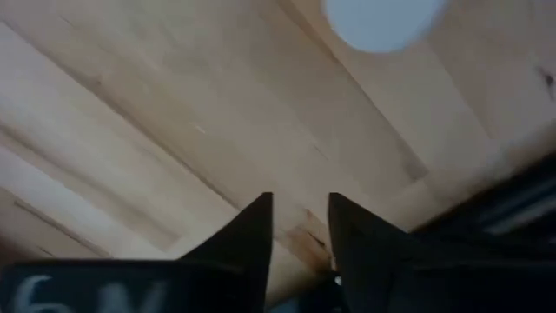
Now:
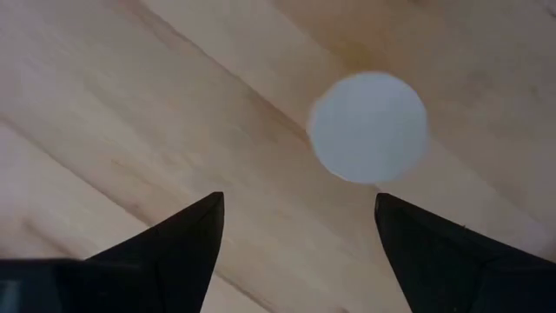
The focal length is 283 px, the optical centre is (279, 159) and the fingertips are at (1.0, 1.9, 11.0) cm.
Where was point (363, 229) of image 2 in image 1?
[336, 128]
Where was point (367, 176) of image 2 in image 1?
[374, 40]
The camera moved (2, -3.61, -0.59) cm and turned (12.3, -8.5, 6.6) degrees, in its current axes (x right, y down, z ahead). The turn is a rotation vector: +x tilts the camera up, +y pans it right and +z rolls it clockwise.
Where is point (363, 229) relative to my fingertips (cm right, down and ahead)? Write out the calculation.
In image 1: (336, 128)
Lens distortion: small
Corrected for the turn = (336, 128) rotated by (-12.3, 8.5, -6.6) degrees = (381, 180)
Shift in y = 180 - 229 = -49 px
Pixels from centre = 180 - 159 = 21 px
Depth = (focal length * move down - pixels from centre * move ahead) / shift = (283 * (-3.61) - 21 * (-0.59)) / (-49) = (-1021.63 - (-12.39)) / (-49) = -1009.24 / (-49) = 20.6 cm
Right of the camera = (x - centre x) * depth / focal length = (363 - 279) * 20.6 / 283 = 6.1 cm
Down from the camera = (y - centre y) * depth / focal length = (229 - 159) * 20.6 / 283 = 5.1 cm
From the fingertips = (right, down, depth) - fingertips = (6.1, 5.1, 20.6) - (1.0, 1.9, 11.0) = (5.1, 3.2, 9.6) cm
Between the fingers? no
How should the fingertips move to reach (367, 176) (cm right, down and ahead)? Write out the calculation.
In image 1: (374, 40)
Lens distortion: small
Corrected for the turn = (374, 40) rotated by (-12.3, 8.5, -6.6) degrees = (404, 90)
Shift in y = 90 - 176 = -86 px
Pixels from centre = 90 - 159 = -69 px
Depth = (focal length * move down - pixels from centre * move ahead) / shift = (283 * (-3.61) - (-69) * (-0.59)) / (-86) = (-1021.63 - 40.71) / (-86) = -1062.34 / (-86) = 12.4 cm
Right of the camera = (x - centre x) * depth / focal length = (367 - 279) * 12.4 / 283 = 3.9 cm
Down from the camera = (y - centre y) * depth / focal length = (176 - 159) * 12.4 / 283 = 0.7 cm
From the fingertips = (right, down, depth) - fingertips = (3.9, 0.7, 12.4) - (1.0, 1.9, 11.0) = (2.9, -1.2, 1.4) cm
Between the fingers? no
